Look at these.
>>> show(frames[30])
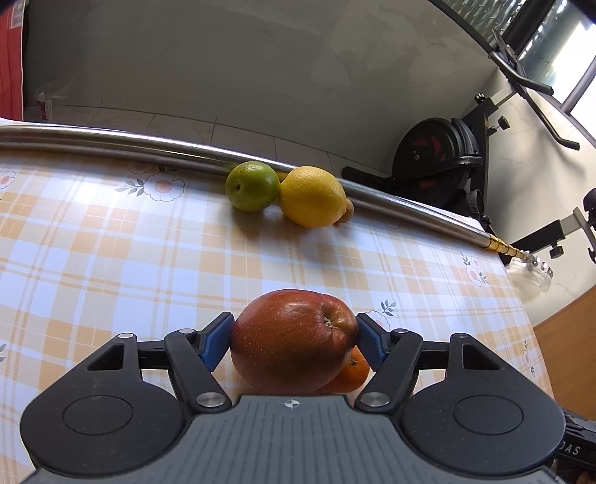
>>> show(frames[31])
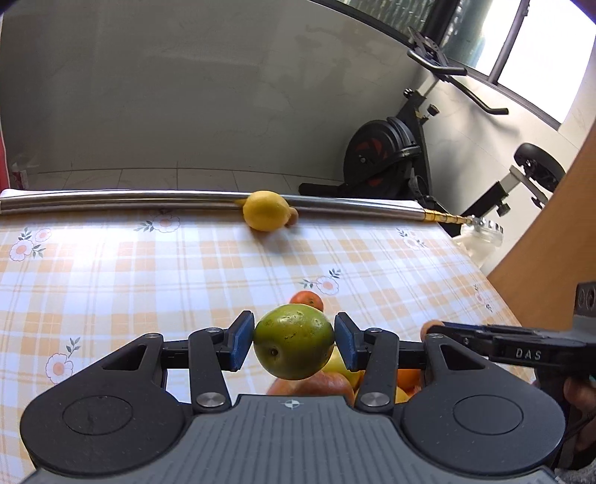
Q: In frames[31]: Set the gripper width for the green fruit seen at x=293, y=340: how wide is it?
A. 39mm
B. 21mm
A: A
